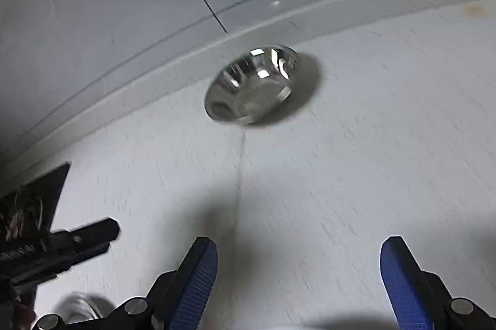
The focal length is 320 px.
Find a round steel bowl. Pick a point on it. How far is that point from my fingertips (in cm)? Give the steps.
Where the fingertips would meet: at (298, 249), depth ≈ 12.9 cm
Round steel bowl: at (256, 82), depth ≈ 38.3 cm
Ahead = object depth - fingertip depth = 38.3 - 12.9 = 25.4 cm
Right of the fingertips ≈ -4.8 cm
Down from the fingertips ≈ -13.3 cm
Total distance = √(ahead² + right² + down²) = √(25.4² + (-4.8)² + (-13.3)²) = 29.1 cm
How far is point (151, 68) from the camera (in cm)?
45.6
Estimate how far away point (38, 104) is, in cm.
49.5
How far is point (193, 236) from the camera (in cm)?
30.4
